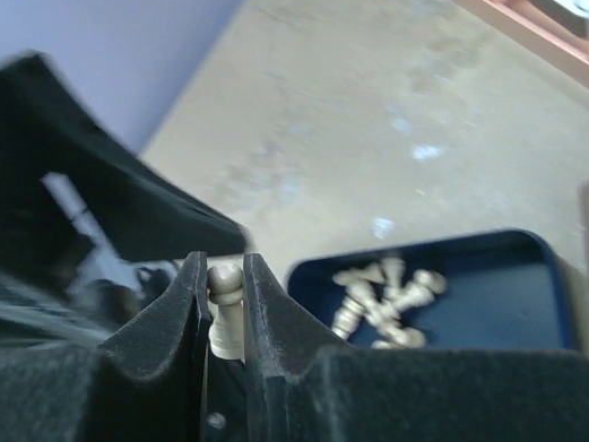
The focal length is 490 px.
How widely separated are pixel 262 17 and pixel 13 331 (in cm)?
50.3

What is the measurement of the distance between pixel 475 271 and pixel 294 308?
29.9 centimetres

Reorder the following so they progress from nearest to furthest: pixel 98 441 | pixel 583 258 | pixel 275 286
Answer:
pixel 98 441 < pixel 275 286 < pixel 583 258

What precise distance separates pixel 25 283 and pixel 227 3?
21.46 inches

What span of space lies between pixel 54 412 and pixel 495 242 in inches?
13.28

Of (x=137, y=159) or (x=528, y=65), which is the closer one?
(x=137, y=159)

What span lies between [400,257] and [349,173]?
0.104m

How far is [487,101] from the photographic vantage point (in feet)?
1.304

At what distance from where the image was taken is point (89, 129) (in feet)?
0.623

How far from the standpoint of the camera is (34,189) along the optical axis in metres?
0.186

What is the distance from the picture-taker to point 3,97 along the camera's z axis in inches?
6.81

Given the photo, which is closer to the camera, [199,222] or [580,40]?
[199,222]

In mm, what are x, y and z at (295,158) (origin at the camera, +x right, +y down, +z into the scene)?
(0, -62, 489)

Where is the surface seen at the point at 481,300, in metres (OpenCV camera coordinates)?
(0.129, 0.055, 0.363)

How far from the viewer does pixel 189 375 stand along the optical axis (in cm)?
7.1

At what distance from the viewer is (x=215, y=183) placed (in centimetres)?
54.5

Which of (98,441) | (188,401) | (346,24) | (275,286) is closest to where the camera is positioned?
(98,441)

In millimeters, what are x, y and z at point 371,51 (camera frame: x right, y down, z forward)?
(71, -159, 470)

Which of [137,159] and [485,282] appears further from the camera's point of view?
[485,282]

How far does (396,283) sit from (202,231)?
23.1 cm

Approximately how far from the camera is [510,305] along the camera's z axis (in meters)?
0.351

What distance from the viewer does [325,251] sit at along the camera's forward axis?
1.464 ft

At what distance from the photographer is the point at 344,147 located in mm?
461
